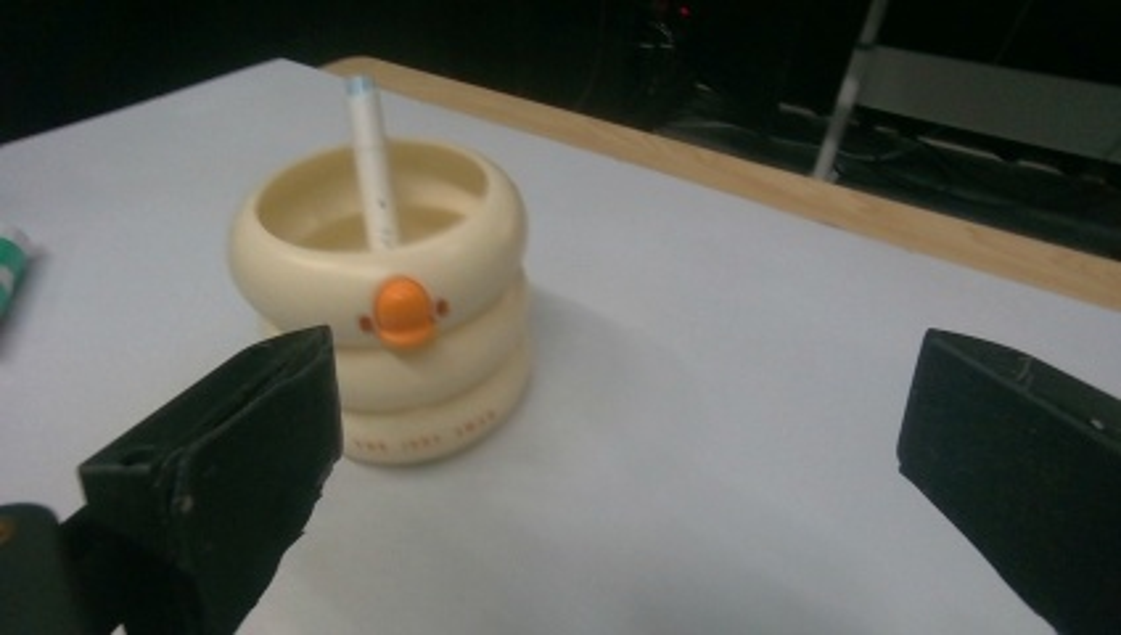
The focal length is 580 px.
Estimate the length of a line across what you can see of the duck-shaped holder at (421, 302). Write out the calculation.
Actual size: about 9.4 cm
Edge pixels: (253, 307), (528, 296)
Size in the image = sqrt((528 - 253)^2 + (307 - 296)^2) = 275 px
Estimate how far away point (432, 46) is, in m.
1.427
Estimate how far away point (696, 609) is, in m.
0.191
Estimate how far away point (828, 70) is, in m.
1.616
